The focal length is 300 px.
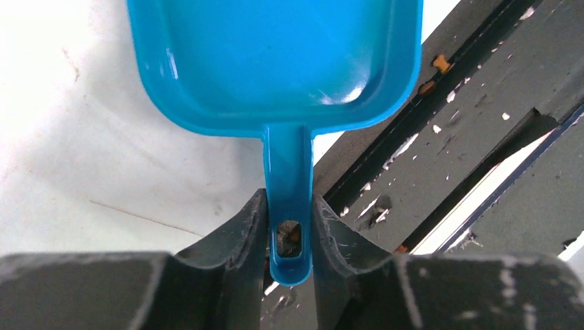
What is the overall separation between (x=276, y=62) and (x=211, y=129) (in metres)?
0.045

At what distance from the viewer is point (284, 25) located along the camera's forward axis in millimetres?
137

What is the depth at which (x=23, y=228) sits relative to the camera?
0.145 meters

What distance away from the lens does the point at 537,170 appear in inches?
6.35

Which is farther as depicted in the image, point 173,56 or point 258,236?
point 173,56

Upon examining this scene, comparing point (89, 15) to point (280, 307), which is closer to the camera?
point (89, 15)

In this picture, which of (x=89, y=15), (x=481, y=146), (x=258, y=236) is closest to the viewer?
(x=258, y=236)

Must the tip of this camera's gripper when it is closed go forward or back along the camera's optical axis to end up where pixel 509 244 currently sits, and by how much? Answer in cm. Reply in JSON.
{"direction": "forward", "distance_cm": 2.0}

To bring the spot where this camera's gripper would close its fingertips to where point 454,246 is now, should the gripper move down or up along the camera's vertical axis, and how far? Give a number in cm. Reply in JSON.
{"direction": "down", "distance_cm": 2.8}

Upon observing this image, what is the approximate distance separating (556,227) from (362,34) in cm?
15.8

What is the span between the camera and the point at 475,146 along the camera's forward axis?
0.518ft

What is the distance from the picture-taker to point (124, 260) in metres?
0.034

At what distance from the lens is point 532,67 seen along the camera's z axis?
15.2 centimetres

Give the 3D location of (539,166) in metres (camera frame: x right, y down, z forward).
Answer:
(0.135, 0.000, 0.161)

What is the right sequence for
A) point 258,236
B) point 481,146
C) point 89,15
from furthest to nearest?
point 481,146 → point 89,15 → point 258,236

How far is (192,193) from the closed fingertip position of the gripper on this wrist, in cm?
5.0

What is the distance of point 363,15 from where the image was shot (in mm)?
138

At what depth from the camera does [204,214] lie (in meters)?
0.153

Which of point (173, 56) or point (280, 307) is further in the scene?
point (280, 307)

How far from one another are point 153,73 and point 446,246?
6.81 inches

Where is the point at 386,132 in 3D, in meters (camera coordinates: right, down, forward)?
(0.050, -0.018, 0.157)

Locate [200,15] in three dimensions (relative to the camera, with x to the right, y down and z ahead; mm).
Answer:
(-42, -68, 132)

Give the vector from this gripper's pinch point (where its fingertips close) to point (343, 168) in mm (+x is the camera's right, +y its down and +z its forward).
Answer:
(29, -16, 9)

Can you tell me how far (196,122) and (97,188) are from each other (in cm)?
6.5

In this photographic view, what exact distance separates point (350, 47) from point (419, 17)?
0.031 meters

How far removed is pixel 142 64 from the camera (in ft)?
0.388

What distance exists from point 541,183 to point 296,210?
0.140 meters
